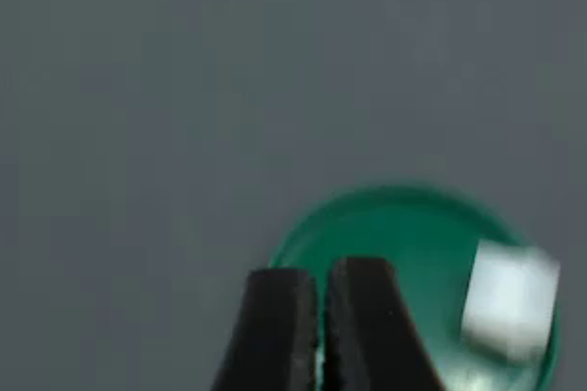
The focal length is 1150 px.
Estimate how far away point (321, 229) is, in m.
0.354
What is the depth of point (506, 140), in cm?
37.6
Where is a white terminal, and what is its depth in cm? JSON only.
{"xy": [507, 298], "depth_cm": 33.5}
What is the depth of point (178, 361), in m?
0.332
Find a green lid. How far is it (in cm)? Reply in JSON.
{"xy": [401, 233], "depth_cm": 35.3}
